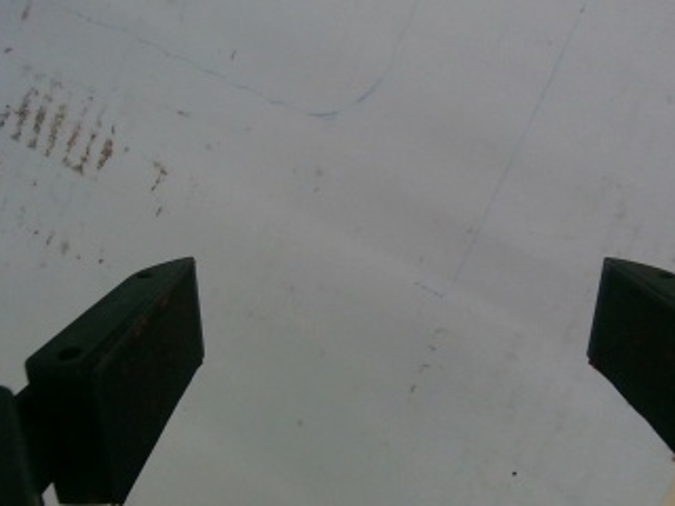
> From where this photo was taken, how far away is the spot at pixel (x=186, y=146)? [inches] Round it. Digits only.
9
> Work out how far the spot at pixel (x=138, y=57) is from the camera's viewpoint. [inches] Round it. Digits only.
10
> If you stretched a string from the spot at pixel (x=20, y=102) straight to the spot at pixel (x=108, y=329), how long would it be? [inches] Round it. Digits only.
10
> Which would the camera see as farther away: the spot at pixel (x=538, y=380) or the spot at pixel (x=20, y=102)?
spot at pixel (x=20, y=102)
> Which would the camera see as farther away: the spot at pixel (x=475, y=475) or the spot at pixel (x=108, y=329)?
spot at pixel (x=475, y=475)
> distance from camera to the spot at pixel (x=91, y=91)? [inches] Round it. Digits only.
10
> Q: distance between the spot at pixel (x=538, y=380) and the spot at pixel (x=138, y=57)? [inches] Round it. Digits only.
10
